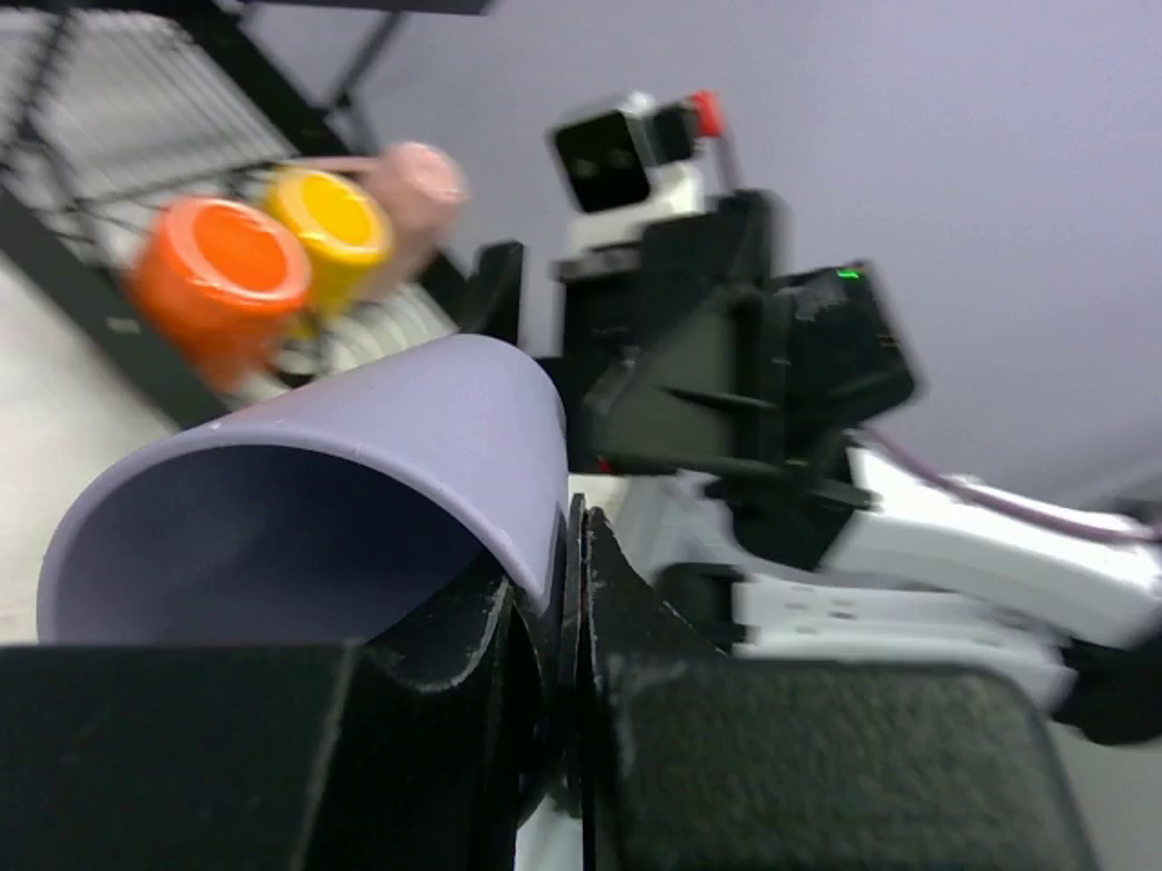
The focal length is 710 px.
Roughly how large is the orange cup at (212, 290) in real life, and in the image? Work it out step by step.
True size ≈ 9.1 cm
Edge pixels: (177, 345), (264, 213)
Size in the image = √((264 - 177)² + (345 - 213)²) = 158 px
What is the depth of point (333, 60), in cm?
67.0
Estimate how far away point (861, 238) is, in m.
0.62
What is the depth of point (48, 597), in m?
0.11
